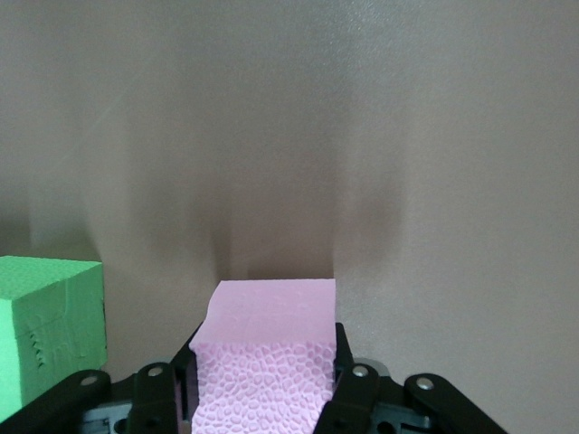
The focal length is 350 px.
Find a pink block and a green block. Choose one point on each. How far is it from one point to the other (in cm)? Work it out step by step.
Pink block: pixel (264, 344), depth ≈ 12.9 cm
Green block: pixel (52, 338), depth ≈ 16.6 cm
Offset in the image plane ≈ 10.4 cm
Depth offset = 16.6 - 12.9 = 3.7 cm
Distance = √(offset in the image plane² + depth offset²) = √(10.4² + 3.7²) = 11.0 cm
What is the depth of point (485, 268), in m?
0.181
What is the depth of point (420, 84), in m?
0.172
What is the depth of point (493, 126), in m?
0.171
